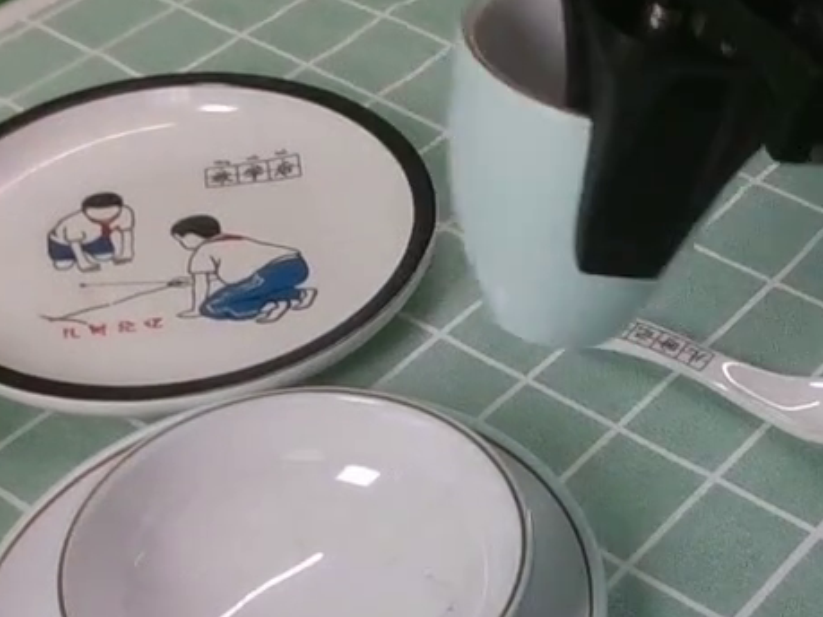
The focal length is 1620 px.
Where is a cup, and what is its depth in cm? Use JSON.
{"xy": [515, 131], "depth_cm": 34.4}
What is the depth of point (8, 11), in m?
0.713
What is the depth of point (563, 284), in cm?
37.4
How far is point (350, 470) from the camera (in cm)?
48.7
